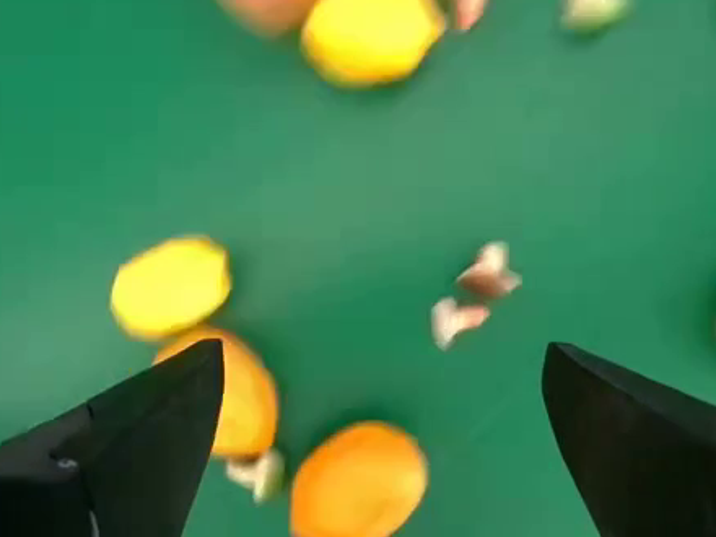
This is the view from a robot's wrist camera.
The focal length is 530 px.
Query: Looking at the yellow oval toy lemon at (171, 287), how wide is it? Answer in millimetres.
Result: 65 mm
